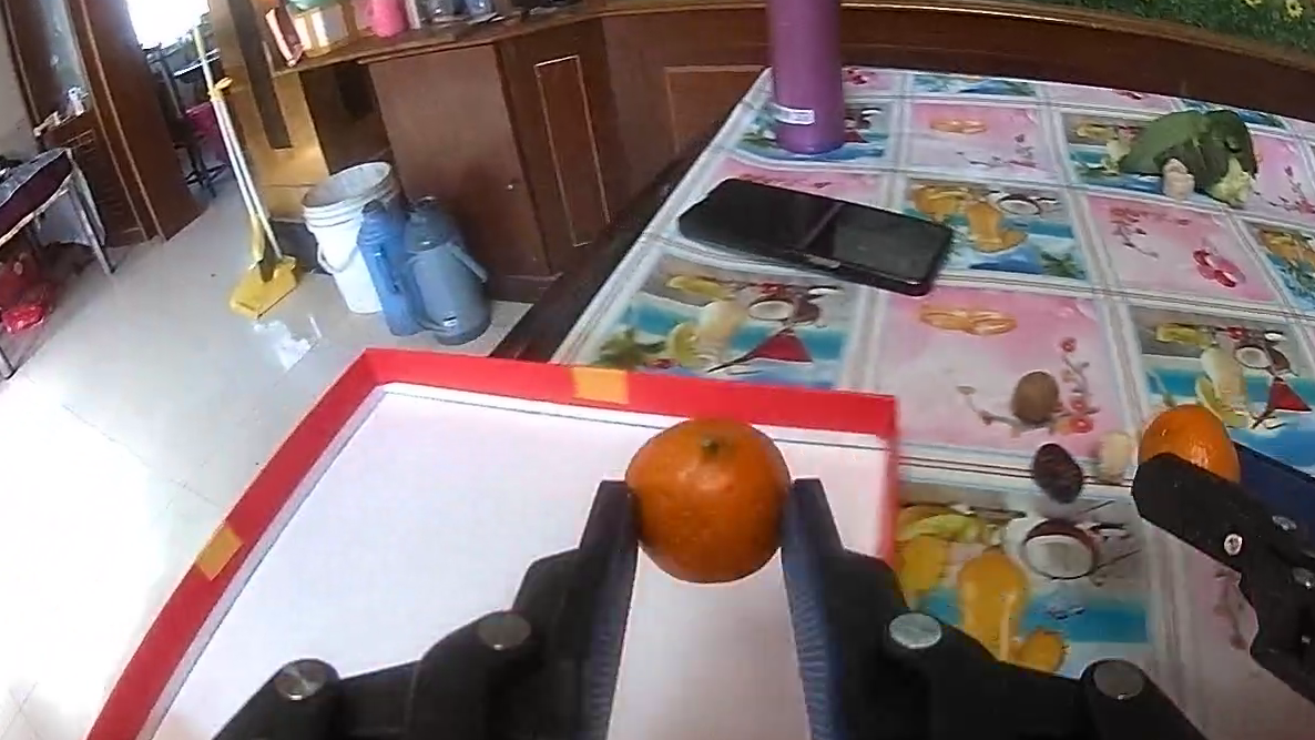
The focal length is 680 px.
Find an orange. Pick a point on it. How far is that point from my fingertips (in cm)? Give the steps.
Where the fingertips would meet: at (704, 502), depth: about 13.1 cm
Orange: at (709, 498), depth: about 11.2 cm
Forward = object depth - fingertip depth = 11.2 - 13.1 = -1.9 cm
Right of the fingertips: about 0.1 cm
Down from the fingertips: about -0.6 cm
Straight-line distance = sqrt(forward^2 + right^2 + down^2) = sqrt((-1.9)^2 + 0.1^2 + (-0.6)^2) = 2.0 cm
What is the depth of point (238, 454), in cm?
138.9
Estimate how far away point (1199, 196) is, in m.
0.45
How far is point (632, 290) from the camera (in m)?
0.40
